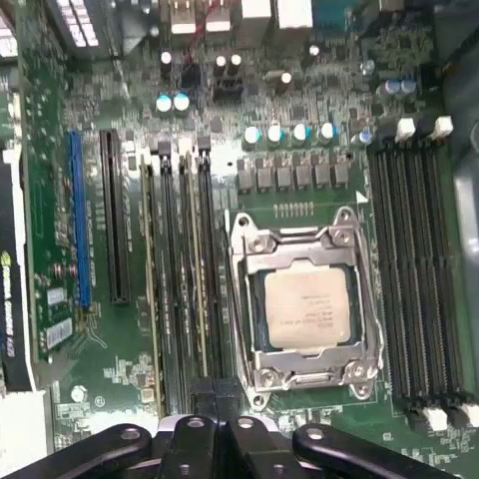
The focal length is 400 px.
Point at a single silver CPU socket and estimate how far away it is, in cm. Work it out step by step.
Location: (303, 310)
Edges: (307, 261), (307, 349)
Size in pixels = 349 - 261 = 88 px
Physical size ~ 4.5 cm
Depth = focal length * physical size / size in pixels = 400 * 4.5 / 88 = 20.5 cm
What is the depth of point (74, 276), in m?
0.187
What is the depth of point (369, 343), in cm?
20.8
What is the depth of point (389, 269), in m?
0.211
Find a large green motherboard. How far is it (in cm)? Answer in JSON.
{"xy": [119, 369], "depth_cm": 20.7}
